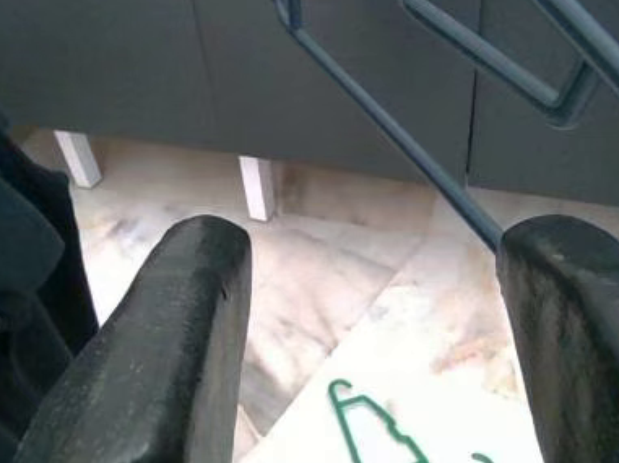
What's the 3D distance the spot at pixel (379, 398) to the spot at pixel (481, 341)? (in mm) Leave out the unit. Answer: 175
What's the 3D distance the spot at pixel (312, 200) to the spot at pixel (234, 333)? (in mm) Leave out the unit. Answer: 1133
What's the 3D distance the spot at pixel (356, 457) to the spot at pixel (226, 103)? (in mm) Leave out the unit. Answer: 506
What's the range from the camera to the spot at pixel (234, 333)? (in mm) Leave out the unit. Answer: 88
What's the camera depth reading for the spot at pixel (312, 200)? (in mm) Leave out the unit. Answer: 1218
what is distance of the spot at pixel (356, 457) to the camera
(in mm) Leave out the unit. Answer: 853
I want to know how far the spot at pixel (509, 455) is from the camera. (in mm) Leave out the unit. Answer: 832
